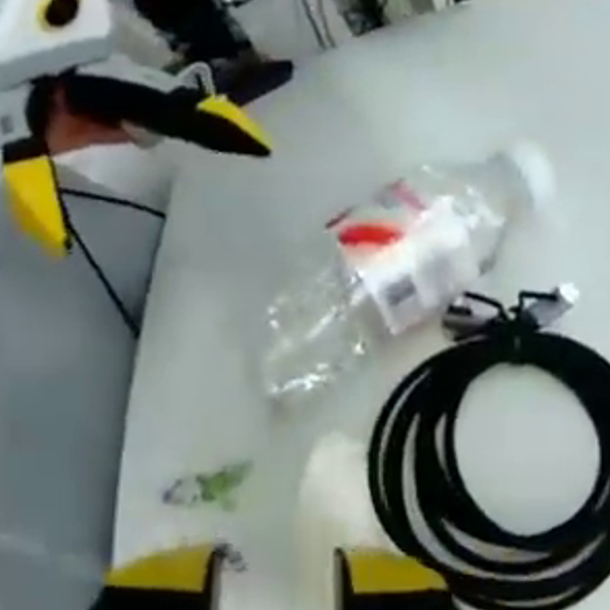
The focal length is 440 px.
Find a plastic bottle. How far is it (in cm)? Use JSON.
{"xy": [402, 252], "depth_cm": 16.3}
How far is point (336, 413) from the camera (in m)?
0.199
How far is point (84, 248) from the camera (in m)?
0.349
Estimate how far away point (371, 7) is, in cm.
132.2
